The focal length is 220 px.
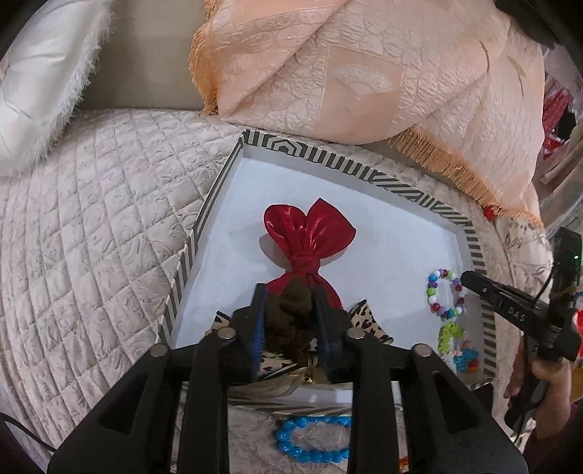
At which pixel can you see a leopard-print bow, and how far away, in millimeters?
(364,321), 167 millimeters

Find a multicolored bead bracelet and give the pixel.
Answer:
(442, 295)

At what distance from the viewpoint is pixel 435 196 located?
1.031ft

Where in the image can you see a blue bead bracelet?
[310, 441]

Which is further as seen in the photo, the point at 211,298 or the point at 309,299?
the point at 211,298

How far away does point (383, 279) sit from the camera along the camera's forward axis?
20.0cm

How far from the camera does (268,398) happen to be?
0.398ft

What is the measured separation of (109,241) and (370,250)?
24.7 cm

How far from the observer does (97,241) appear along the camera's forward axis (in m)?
0.15

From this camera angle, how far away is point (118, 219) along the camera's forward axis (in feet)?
0.54

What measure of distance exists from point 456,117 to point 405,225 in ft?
0.65

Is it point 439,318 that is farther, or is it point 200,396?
point 439,318

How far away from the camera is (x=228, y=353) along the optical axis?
69mm

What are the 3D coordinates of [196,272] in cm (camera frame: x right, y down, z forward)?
(-6.9, 2.5, 15.8)

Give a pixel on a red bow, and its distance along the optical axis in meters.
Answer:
(310, 237), 0.172 meters

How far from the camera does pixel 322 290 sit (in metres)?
0.11

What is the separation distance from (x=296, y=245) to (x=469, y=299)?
250 millimetres

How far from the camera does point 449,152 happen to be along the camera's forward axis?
10.99 inches

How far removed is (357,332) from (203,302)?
117 millimetres

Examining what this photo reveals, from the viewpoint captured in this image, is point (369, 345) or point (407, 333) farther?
point (407, 333)

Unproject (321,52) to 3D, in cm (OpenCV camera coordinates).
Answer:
(4.1, -23.3, 20.6)
